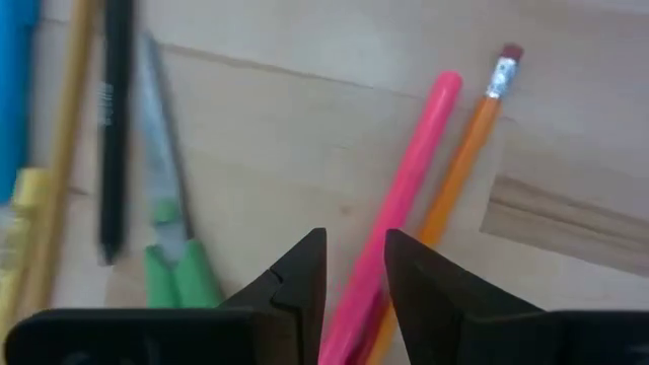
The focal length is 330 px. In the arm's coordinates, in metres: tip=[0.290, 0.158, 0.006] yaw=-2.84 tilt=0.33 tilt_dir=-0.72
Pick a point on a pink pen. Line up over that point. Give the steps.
Pink pen: at (363, 293)
Where the gripper would land: (361, 224)
Gap right in the picture: about 0.001 m
Gap up in the picture: about -0.026 m
Picture right, in the arm's axes = (cos(yaw), sin(yaw)) = (cos(-2.84), sin(-2.84)) = (-0.955, -0.297)
Picture up, in the arm's axes = (-sin(yaw), cos(yaw)) = (0.297, -0.955)
Move = gap right * picture right + gap up * picture up = 0.001 * (-0.955, -0.297) + (-0.026) * (0.297, -0.955) = (-0.009, 0.025) m
Target = tip + move = (0.290, 0.158) + (-0.009, 0.025) = (0.281, 0.183) m
Length of the move = sqrt((-0.009)^2 + 0.025^2) = 0.027 m
Lined up before moving (within 0.02 m)? 0.027 >= 0.02, so no
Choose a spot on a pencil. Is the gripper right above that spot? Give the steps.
Pencil: at (481, 125)
Where the gripper would land: (361, 224)
Gap right in the picture: about 0.045 m
Gap up in the picture: about 0.040 m
Picture right, in the arm's axes = (cos(yaw), sin(yaw)) = (cos(-2.84), sin(-2.84)) = (-0.955, -0.297)
Picture up, in the arm's axes = (-sin(yaw), cos(yaw)) = (0.297, -0.955)
Move = gap right * picture right + gap up * picture up = 0.045 * (-0.955, -0.297) + 0.040 * (0.297, -0.955) = (-0.031, -0.052) m
Target = tip + move = (0.290, 0.158) + (-0.031, -0.052) = (0.259, 0.106) m
Length of the move = sqrt((-0.031)^2 + (-0.052)^2) = 0.061 m
Lined up (within 0.02 m)? 0.061 >= 0.02, so no
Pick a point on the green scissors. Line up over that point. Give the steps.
Green scissors: at (181, 282)
Where the gripper would land: (361, 224)
Gap right in the picture: about -0.078 m
Gap up in the picture: about -0.027 m
Picture right, in the arm's axes = (cos(yaw), sin(yaw)) = (cos(-2.84), sin(-2.84)) = (-0.955, -0.297)
Picture up, in the arm's axes = (-sin(yaw), cos(yaw)) = (0.297, -0.955)
Move = gap right * picture right + gap up * picture up = -0.078 * (-0.955, -0.297) + (-0.027) * (0.297, -0.955) = (0.066, 0.049) m
Target = tip + move = (0.290, 0.158) + (0.066, 0.049) = (0.356, 0.207) m
Length of the move = sqrt(0.066^2 + 0.049^2) = 0.082 m
Lined up before moving (within 0.02 m)? 0.082 >= 0.02, so no
